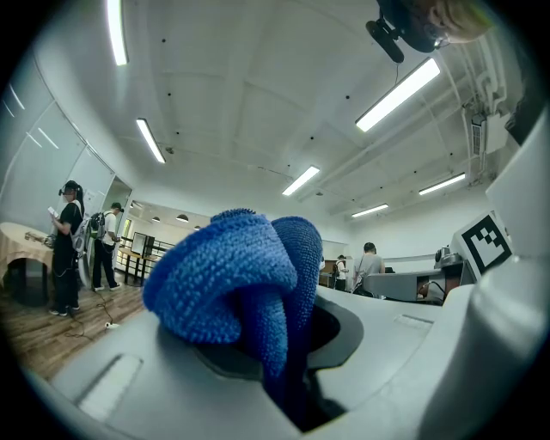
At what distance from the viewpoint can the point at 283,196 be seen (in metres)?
4.47

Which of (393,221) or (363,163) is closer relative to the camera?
(363,163)

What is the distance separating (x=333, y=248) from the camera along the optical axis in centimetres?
573.0

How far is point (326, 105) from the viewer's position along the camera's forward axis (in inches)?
64.95

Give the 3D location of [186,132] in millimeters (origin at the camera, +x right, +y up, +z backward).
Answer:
(-2059, 1990, -2359)

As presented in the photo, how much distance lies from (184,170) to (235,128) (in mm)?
2189

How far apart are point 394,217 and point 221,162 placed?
19.842 ft

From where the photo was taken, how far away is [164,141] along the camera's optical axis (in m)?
2.46

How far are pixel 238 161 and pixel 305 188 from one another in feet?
7.17

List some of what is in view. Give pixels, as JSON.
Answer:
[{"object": "cloth", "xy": [233, 275]}]

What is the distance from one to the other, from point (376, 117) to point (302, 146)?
1743mm

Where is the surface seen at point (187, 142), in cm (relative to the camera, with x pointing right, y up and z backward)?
(-218.6, 191.5, -264.8)

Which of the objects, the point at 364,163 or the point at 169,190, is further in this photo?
the point at 169,190

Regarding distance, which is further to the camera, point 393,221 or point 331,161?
point 393,221

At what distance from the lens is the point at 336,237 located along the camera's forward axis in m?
5.01

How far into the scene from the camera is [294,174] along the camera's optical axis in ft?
11.53

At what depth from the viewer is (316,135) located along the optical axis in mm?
2250

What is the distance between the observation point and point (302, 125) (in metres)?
2.10
